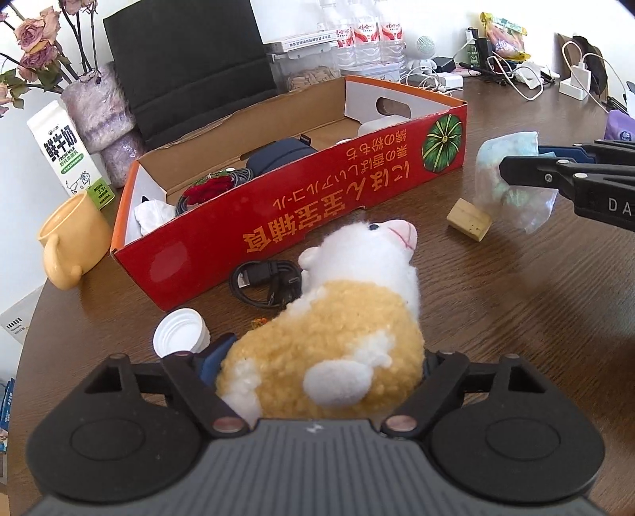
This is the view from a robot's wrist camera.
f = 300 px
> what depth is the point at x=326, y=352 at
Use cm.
9.0 cm
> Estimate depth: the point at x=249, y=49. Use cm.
39.6 cm
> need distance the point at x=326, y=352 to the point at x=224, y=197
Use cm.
13.4 cm
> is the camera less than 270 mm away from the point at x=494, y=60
No
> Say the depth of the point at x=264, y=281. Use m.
0.214 m
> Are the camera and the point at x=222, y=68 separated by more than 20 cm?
Yes
